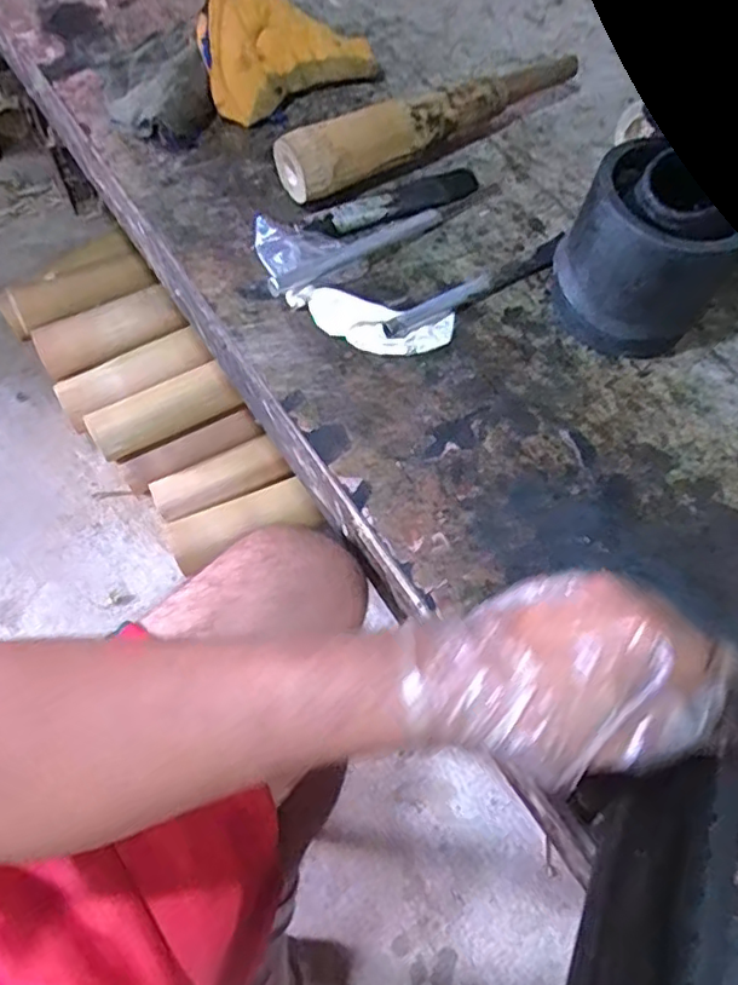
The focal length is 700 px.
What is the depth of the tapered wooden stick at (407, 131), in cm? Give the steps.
Opposite edges: (276, 169), (576, 73)
Physical size ≈ 25.2 cm
Apparent size = √((576 - 276)² + (169 - 73)²) = 315 px
Distance from the camera = focal length × physical size / apparent size = 700 × 25.2 / 315 = 56.0 cm
